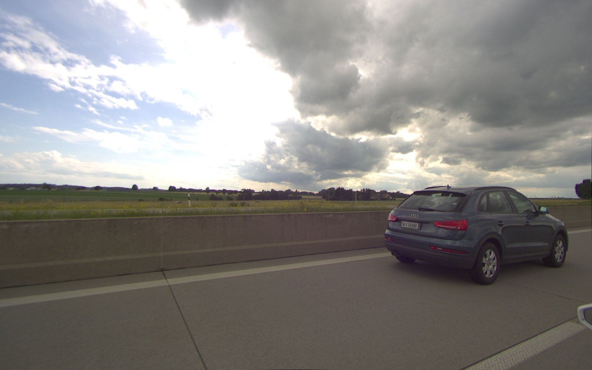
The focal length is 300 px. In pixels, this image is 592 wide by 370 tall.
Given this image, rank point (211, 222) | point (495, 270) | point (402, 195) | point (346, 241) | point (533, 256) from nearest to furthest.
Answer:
point (346, 241)
point (402, 195)
point (495, 270)
point (211, 222)
point (533, 256)

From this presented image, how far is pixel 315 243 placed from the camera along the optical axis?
381 cm

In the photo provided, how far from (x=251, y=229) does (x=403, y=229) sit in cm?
337

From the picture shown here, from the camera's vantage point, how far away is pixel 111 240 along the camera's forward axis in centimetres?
504

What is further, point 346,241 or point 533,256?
point 533,256

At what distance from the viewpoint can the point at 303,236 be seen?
12.8 feet

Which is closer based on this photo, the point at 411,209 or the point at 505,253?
the point at 411,209

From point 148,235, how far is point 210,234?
1.07 m

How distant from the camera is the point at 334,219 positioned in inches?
145

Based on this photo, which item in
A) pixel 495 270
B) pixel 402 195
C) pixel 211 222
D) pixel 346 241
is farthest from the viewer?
pixel 211 222

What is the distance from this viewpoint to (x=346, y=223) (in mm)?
3600

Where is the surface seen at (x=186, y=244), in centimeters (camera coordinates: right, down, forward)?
(-207, 102, 563)

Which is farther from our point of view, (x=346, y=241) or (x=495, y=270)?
(x=495, y=270)

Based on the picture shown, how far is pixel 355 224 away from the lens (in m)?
3.59

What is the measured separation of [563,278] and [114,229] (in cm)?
770

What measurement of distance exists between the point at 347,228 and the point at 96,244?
13.4ft

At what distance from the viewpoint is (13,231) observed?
4.47m

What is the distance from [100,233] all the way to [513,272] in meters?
7.21

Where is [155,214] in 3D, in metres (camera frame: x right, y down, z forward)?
(-2.58, 0.48, 5.48)

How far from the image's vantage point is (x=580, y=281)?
509cm

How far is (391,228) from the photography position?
379 cm

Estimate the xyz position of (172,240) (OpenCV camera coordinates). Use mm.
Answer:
(-2290, 930, 5514)

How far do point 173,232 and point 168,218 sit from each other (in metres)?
0.26
